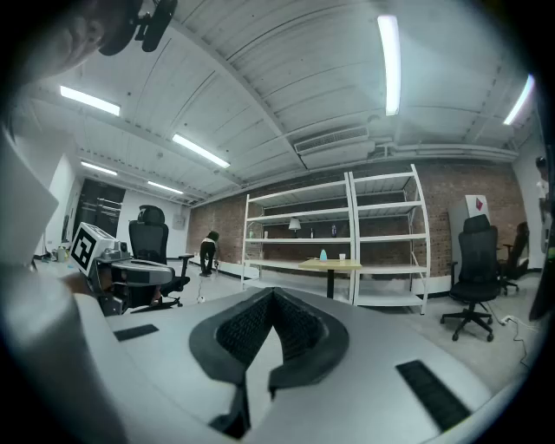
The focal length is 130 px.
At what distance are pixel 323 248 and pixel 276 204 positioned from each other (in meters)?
1.353

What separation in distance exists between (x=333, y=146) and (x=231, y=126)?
5.916 ft

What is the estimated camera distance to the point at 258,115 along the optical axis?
1.723m

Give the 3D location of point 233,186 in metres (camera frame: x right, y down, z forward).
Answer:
(-1.389, -1.215, 4.199)

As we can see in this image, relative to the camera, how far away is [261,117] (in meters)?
1.754

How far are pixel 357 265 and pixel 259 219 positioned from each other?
1.871 m

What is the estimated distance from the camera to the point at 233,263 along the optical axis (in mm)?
3505

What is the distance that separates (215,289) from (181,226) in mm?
4402

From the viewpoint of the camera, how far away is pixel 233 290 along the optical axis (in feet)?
7.924

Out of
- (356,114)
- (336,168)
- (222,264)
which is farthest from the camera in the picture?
(222,264)

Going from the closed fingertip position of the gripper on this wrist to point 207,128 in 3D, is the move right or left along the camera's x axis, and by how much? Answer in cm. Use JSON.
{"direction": "left", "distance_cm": 120.0}

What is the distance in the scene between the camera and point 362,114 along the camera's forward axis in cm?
146.6

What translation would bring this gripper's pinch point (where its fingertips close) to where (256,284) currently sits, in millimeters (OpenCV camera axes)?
(-337, 1076, 2140)

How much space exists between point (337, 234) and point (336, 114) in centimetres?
204.0

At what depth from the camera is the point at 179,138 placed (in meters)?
1.597

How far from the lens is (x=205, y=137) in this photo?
82.47 inches

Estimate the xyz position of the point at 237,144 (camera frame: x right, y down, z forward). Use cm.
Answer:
(-76.4, -158.7, 235.4)

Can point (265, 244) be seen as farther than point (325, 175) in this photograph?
Yes

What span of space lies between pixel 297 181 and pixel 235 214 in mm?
2029

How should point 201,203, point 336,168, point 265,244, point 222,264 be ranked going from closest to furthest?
point 336,168, point 265,244, point 222,264, point 201,203

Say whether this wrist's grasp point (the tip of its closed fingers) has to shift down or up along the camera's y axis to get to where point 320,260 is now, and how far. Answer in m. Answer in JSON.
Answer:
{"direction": "down", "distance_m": 0.408}

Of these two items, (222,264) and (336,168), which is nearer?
(336,168)

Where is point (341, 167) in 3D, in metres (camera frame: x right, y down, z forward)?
(1.367, -1.144, 2.422)

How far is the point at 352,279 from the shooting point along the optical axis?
1.478 meters

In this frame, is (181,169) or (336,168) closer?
(336,168)

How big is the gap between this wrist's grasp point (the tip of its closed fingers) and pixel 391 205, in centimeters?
198.3

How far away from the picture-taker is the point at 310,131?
200.4 centimetres
